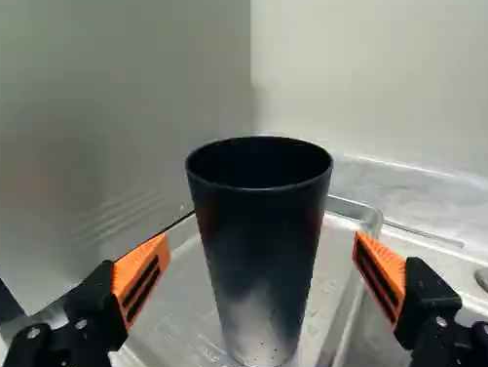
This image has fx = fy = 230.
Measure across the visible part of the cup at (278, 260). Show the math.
Physical size ≈ 16.8 cm
Edges: (252, 137), (297, 343)
Size in pixels = √((297 - 252)² + (343 - 137)²) = 211 px
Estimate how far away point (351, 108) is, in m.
0.373
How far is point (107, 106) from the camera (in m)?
0.205
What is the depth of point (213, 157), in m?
0.165
